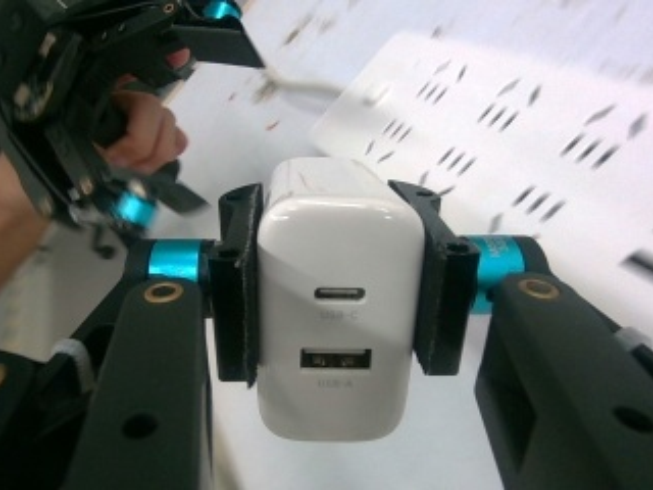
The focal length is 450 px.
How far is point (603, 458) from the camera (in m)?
0.05
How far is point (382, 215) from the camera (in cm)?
8.7
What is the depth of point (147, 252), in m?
0.10
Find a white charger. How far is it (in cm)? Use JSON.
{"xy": [341, 235], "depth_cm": 8.8}
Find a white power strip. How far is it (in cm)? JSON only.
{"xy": [568, 158], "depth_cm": 16.1}
